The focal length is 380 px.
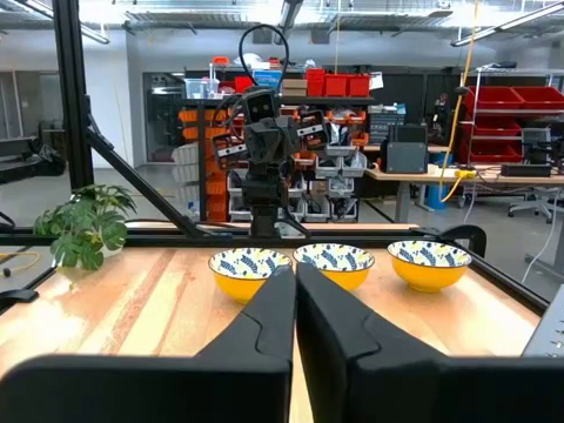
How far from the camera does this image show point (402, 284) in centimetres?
60.4

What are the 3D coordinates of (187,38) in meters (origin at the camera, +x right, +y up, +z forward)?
(-1.321, 2.408, 5.199)

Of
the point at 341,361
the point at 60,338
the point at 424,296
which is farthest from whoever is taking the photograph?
the point at 424,296

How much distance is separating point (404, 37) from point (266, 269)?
17.496 feet

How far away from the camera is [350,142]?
230.9cm

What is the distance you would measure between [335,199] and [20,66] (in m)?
4.845

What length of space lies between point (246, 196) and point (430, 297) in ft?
1.225

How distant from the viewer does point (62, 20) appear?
65.8 cm

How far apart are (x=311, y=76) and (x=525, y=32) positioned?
4.106 metres

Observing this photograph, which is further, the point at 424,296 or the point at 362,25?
the point at 362,25

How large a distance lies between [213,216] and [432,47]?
397.7 centimetres

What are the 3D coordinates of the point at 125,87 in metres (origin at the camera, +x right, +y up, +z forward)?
(-2.182, 1.721, 5.125)

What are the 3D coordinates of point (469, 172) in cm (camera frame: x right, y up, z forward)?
(108.6, 22.9, 229.7)

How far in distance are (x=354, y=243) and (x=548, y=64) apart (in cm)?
579.4

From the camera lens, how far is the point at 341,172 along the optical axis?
89.79 inches

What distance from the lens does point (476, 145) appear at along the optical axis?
4.282m

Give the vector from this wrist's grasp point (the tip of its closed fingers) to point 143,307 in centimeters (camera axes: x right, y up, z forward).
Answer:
(-19.2, -11.2, 39.7)

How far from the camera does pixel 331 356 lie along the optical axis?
0.070 m

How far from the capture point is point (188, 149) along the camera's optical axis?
2897 mm

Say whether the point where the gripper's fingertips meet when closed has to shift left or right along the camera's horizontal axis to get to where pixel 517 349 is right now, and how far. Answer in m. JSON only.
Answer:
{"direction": "right", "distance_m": 0.263}

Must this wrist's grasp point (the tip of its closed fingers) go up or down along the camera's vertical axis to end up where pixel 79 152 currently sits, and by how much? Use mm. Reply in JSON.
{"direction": "up", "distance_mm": 132}

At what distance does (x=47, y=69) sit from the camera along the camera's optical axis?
189.32 inches

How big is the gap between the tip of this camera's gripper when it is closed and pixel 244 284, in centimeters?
39.4

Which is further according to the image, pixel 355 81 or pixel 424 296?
pixel 355 81

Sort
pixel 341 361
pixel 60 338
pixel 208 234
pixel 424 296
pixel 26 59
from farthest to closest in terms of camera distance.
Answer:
pixel 26 59 → pixel 208 234 → pixel 424 296 → pixel 60 338 → pixel 341 361

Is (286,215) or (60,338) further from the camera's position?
(286,215)

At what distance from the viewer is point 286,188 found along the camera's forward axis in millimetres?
748
